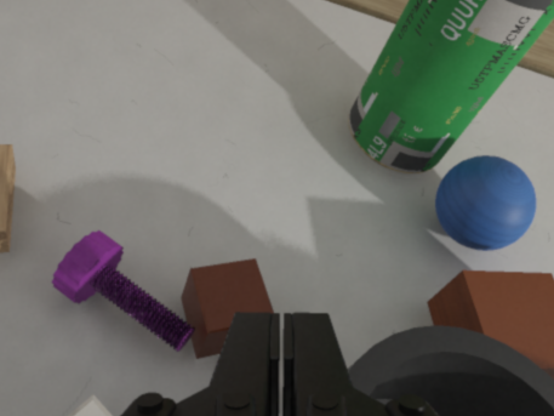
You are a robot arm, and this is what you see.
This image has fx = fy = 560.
> Give me the range from the camera to the spot at pixel 392,341. Reply in plain English.
About 16.5 cm.
> Could you figure out which of the bolt at 100,274 and the can at 445,68 is farther away? Reply in plain English.
Looks like the can.
> How far would I have to move to get from the can at 445,68 to the bolt at 100,274 in a straight line? Reply in plain English.
Best guess: 15.3 cm.
> Depth estimate for the spot at pixel 64,120, please. Reply in plain English.
Looks like 23.8 cm.
> What is the distance between the camera and the block at 221,300? Reply in plain English.
The block at 221,300 sits about 18.4 cm away.
